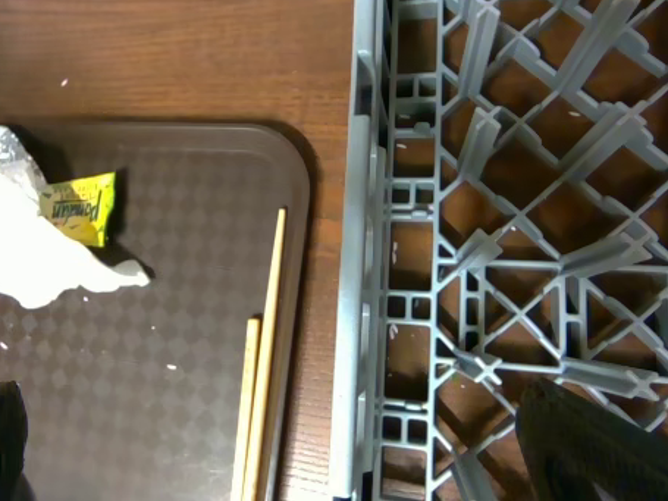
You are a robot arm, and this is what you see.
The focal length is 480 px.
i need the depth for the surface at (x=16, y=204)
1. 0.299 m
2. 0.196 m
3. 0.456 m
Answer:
1.
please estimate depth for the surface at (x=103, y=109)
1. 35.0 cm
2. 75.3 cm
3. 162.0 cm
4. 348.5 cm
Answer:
1.
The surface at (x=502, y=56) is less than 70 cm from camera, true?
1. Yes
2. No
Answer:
1.
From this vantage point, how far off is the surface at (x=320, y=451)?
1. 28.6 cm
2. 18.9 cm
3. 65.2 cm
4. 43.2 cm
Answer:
1.
